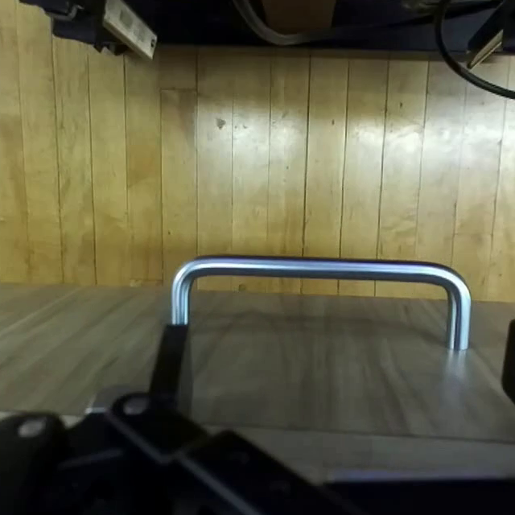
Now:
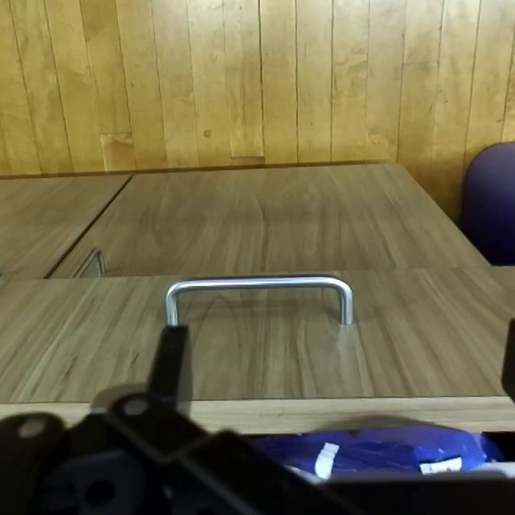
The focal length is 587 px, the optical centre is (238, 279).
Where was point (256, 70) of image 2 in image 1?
[298, 229]
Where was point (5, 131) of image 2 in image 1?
[33, 269]
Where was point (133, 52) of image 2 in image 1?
[174, 202]
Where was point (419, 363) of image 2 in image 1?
out of view
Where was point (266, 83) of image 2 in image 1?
[308, 242]
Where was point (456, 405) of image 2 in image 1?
out of view
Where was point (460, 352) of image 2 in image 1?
out of view
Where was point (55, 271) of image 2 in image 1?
hidden
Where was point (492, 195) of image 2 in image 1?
out of view
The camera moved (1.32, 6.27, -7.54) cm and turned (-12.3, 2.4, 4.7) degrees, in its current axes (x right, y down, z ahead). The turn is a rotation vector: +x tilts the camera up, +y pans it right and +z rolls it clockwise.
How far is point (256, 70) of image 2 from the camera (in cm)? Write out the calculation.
Same point in image 1: (298, 229)
Lens distortion: small
Corrected for the turn = (298, 229) rotated by (12.3, -2.4, -4.7) degrees = (265, 94)
Shift in y = 94 - 70 = 24 px
Pixels from centre = 94 - 279 = -185 px
Depth = (focal length * move down - pixels from centre * move ahead) / shift = (587 * 6.27 - (-185) * (-7.54)) / 24 = (3680.49 - 1394.9) / 24 = 2285.59 / 24 = 95.2 cm
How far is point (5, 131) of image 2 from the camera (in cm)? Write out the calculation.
Same point in image 1: (33, 269)
Lens distortion: small
Corrected for the turn = (33, 269) rotated by (12.3, -2.4, -4.7) degrees = (-6, 158)
Shift in y = 158 - 131 = 27 px
Pixels from centre = 158 - 279 = -121 px
Depth = (focal length * move down - pixels from centre * move ahead) / shift = (587 * 6.27 - (-121) * (-7.54)) / 27 = (3680.49 - 912.34) / 27 = 2768.15 / 27 = 102.5 cm
